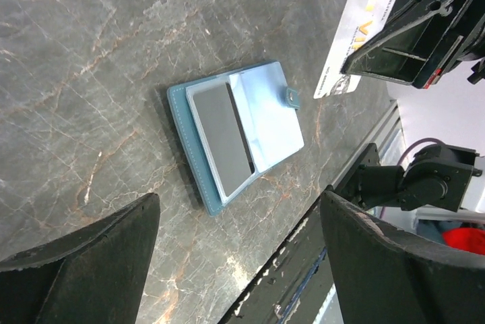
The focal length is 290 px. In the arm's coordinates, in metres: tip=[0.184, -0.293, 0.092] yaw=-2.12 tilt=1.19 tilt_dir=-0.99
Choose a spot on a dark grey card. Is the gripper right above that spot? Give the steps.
Dark grey card: pixel (215, 104)
Spot straight below the gripper: (152, 199)
Offset right in the picture ≈ 0.045 m
Offset up in the picture ≈ 0.077 m
Picture right, in the arm's axes = (cos(yaw), sin(yaw)) = (cos(-2.12), sin(-2.12)) = (-0.522, -0.853)
Picture up, in the arm's axes = (-sin(yaw), cos(yaw)) = (0.853, -0.522)
Move = offset right × picture right + offset up × picture up = 0.045 × (-0.522, -0.853) + 0.077 × (0.853, -0.522) = (0.042, -0.079) m
Goal = tip + move = (0.184, -0.293) + (0.042, -0.079) = (0.226, -0.372) m
Length of the move = √(0.042² + (-0.079)²) = 0.089 m
Lined up (within 0.02 m)? 0.089 ≥ 0.02, so no
